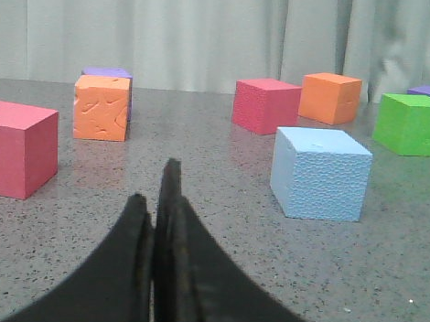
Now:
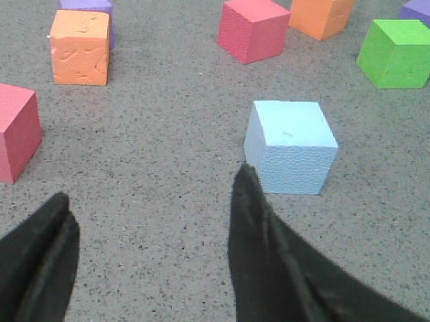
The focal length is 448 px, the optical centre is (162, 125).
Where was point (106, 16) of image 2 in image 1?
[127, 79]
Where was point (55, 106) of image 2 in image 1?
[72, 152]
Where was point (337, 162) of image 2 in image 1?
[371, 200]
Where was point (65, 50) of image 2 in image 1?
[87, 101]
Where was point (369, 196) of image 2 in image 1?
[414, 225]
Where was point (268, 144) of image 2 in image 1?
[298, 150]
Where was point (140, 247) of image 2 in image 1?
hidden
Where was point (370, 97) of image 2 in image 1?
[394, 160]
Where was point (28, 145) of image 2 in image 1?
[45, 166]
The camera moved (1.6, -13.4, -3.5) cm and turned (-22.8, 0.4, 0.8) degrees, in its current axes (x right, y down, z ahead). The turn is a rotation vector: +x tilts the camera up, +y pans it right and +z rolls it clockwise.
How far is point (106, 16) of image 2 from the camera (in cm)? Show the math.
Match in image 1: (127, 79)
Lens distortion: small
With the camera's turn undone = (127, 79) rotated by (22.8, -0.4, -0.8) degrees = (117, -119)
Parallax in y = -119 - 16 = -135 px
Pixels from centre = -119 - 125 = -244 px
Depth = (focal length * move down - pixels from centre * move ahead) / parallax = (448 * (-13.4) - (-244) * (-3.5)) / (-135) = (-6003.2 - 854) / (-135) = -6857.2 / (-135) = 50.8 cm
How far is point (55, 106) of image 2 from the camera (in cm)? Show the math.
Match in image 1: (72, 152)
Lens distortion: small
With the camera's turn undone = (72, 152) rotated by (22.8, -0.4, -0.8) degrees = (63, -31)
Parallax in y = -31 - 106 = -137 px
Pixels from centre = -31 - 125 = -156 px
Depth = (focal length * move down - pixels from centre * move ahead) / parallax = (448 * (-13.4) - (-156) * (-3.5)) / (-137) = (-6003.2 - 546) / (-137) = -6549.2 / (-137) = 47.8 cm
